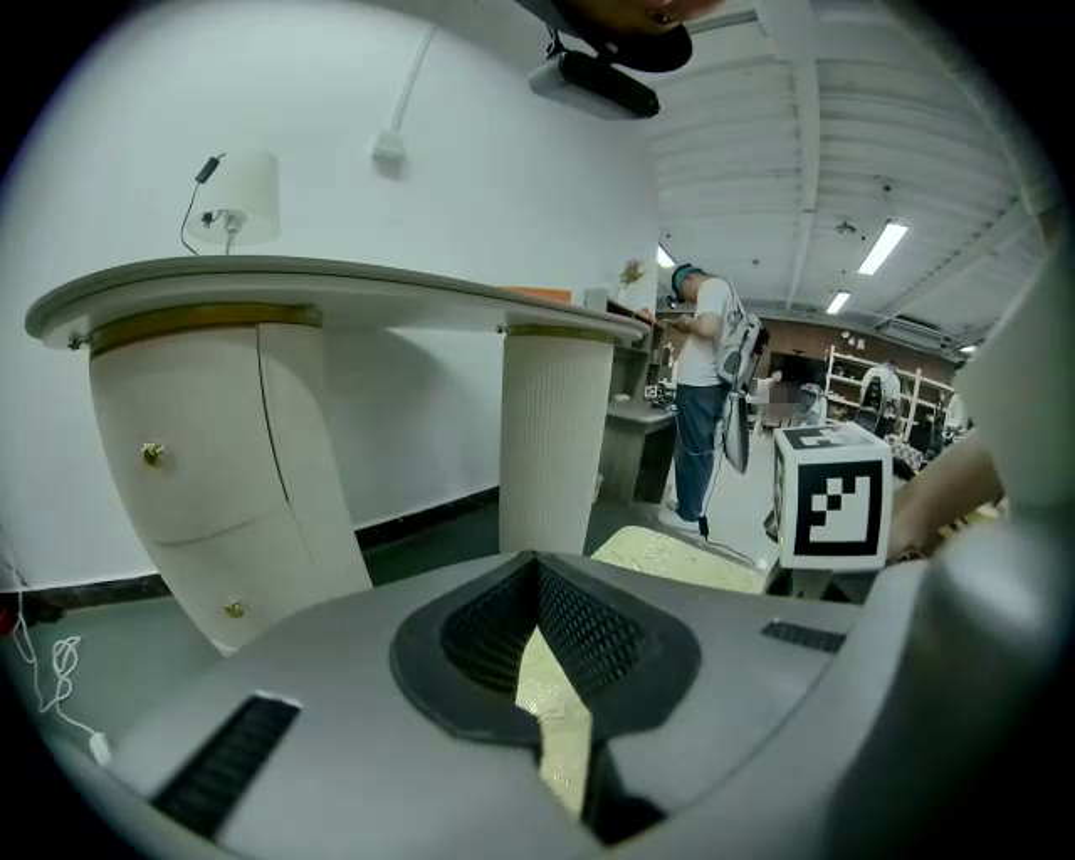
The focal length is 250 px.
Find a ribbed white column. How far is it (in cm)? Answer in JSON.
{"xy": [555, 435], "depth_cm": 58.2}
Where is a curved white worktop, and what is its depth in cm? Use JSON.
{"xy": [338, 284], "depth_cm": 19.2}
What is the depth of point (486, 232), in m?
0.78
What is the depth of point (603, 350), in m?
0.55
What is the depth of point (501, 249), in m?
0.84
